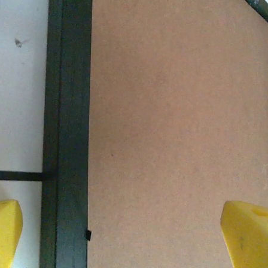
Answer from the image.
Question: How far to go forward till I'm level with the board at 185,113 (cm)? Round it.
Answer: about 9 cm

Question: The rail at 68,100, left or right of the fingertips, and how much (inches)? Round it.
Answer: left by 1 in

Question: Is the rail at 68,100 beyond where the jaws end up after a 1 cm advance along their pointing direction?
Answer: yes

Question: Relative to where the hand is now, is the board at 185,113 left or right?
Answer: right

